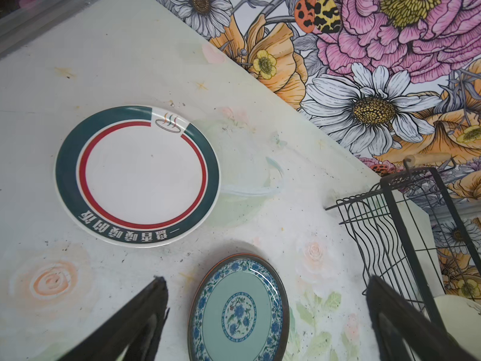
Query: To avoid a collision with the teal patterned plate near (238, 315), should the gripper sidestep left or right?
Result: right
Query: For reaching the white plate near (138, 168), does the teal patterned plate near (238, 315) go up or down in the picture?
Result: up
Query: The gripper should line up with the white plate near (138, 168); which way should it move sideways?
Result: left
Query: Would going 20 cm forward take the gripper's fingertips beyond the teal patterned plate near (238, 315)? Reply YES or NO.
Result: YES
